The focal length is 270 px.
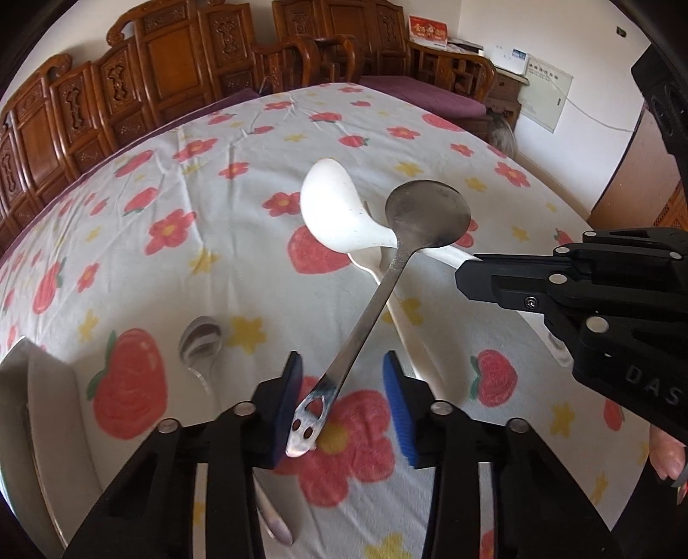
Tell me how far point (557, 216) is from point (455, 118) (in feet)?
2.439

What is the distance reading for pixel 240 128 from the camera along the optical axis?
317 mm

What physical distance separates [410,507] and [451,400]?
0.205ft

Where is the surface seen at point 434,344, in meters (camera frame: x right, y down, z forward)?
(0.053, 0.030, 0.145)

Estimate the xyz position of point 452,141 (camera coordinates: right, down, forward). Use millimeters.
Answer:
(151, -211, 302)

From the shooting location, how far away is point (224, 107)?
69.3 cm

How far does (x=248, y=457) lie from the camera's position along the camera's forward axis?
60mm

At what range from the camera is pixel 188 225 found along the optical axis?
199 millimetres

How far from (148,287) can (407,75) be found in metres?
1.507

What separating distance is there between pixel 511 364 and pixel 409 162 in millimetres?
223

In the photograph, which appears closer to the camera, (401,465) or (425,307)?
(401,465)

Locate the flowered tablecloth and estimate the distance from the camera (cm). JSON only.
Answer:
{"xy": [241, 184], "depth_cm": 23.0}

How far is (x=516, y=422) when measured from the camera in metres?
0.064

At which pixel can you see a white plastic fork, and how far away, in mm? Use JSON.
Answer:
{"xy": [400, 317], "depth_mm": 155}

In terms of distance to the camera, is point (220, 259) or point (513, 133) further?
point (513, 133)

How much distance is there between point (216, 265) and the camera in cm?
17.5

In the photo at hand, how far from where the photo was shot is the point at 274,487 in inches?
3.99

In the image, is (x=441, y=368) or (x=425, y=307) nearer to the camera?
(x=441, y=368)

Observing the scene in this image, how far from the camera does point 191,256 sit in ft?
0.589

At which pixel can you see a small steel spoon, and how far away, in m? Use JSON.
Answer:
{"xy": [200, 344], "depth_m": 0.142}
